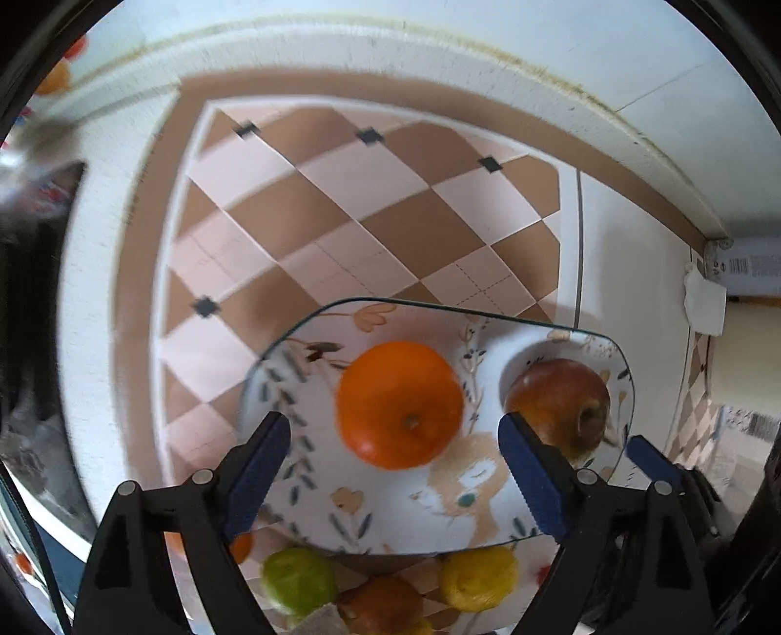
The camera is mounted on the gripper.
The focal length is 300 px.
- How wide does the orange located at (400,400) measure?
- 57 mm
- Do you think the orange located at (400,400) or the checkered cloth located at (307,206) is closer to the camera?
- the orange
